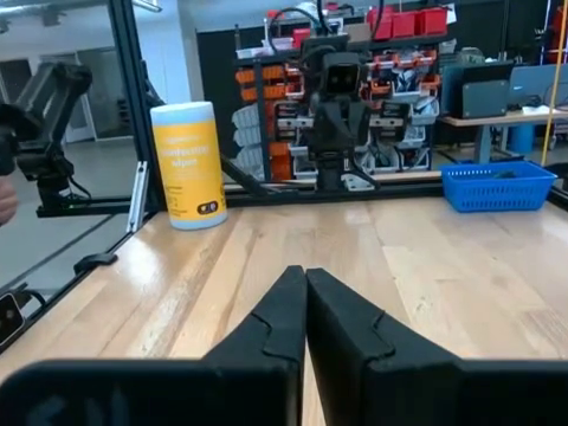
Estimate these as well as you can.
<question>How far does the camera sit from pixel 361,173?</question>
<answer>0.747 metres</answer>
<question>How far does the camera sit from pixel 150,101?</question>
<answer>0.728 metres</answer>
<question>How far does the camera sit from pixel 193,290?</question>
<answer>0.483 metres</answer>
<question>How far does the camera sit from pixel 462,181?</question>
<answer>0.637 metres</answer>
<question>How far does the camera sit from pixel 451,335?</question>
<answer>0.373 metres</answer>
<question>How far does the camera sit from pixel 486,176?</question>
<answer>0.709 metres</answer>
